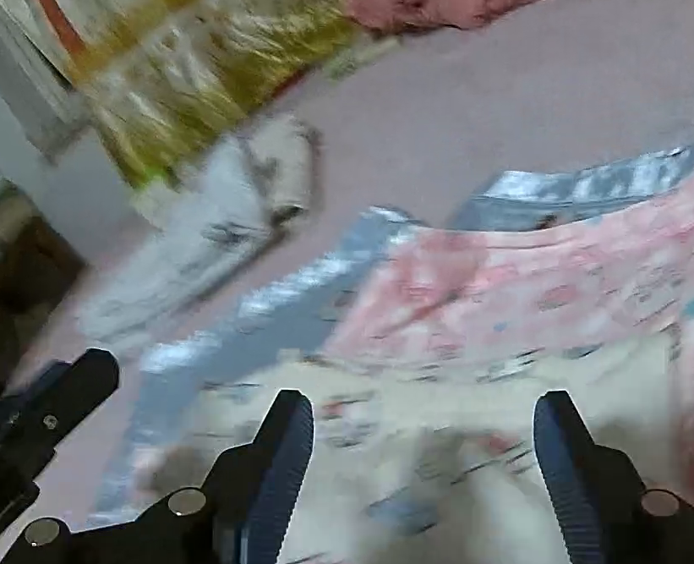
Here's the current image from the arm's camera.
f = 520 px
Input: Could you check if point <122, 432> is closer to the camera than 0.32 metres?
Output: no
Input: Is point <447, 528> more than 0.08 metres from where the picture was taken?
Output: yes
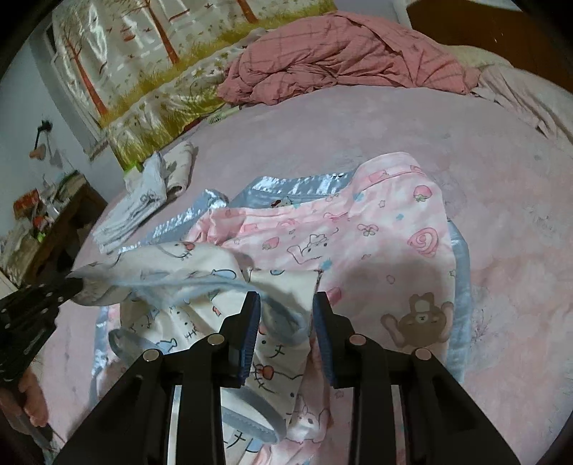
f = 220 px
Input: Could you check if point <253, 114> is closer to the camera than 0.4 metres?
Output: no
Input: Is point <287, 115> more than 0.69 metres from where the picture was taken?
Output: no
